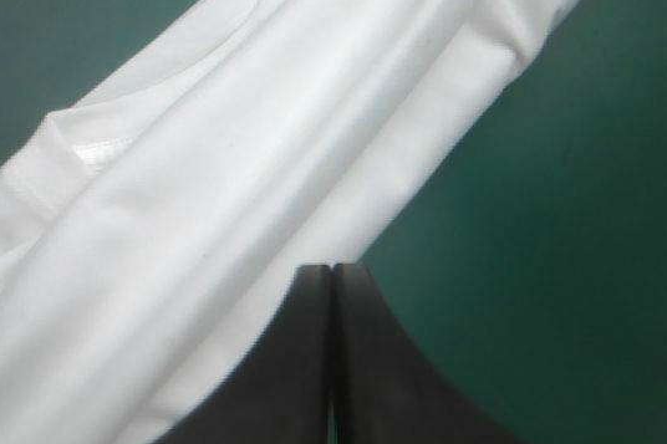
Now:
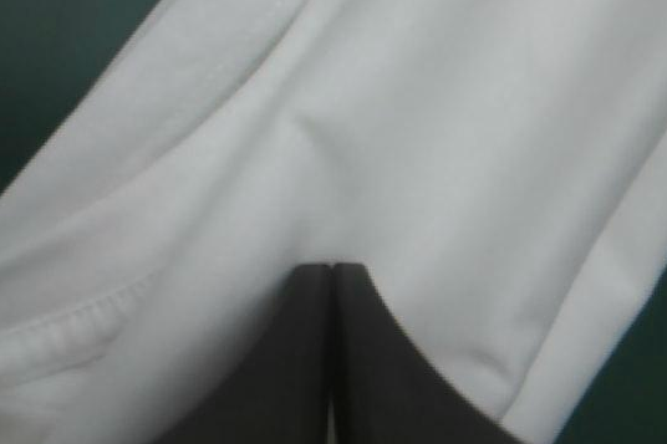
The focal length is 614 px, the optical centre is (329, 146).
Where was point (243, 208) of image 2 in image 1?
[203, 107]
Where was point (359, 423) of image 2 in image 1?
on the gripper
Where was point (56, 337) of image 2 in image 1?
[106, 153]
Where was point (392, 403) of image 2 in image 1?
on the gripper
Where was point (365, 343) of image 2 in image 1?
on the gripper
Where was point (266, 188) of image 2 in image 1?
[215, 100]
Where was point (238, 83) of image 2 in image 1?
[208, 54]
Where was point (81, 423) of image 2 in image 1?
[111, 197]
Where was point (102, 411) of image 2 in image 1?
[122, 192]
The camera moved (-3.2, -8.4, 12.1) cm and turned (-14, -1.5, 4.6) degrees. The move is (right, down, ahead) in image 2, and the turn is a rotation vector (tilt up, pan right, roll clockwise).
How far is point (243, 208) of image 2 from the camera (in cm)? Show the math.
In image 1: (203, 107)
Lens distortion: small
Corrected for the turn = (203, 107) rotated by (14, 1.5, -4.6) degrees = (205, -38)
Disparity in y = -38 - 208 = -246 px
Pixels from centre = -38 - 146 = -184 px
Depth = (focal length * move down - pixels from centre * move ahead) / disparity = (614 * (-8.4) - (-184) * 12.1) / (-246) = (-5157.6 - (-2226.4)) / (-246) = -2931.2 / (-246) = 11.9 cm
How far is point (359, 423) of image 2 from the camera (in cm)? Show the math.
In image 1: it moves with the camera, so can't triangulate
Estimated depth ≈ 7.1 cm
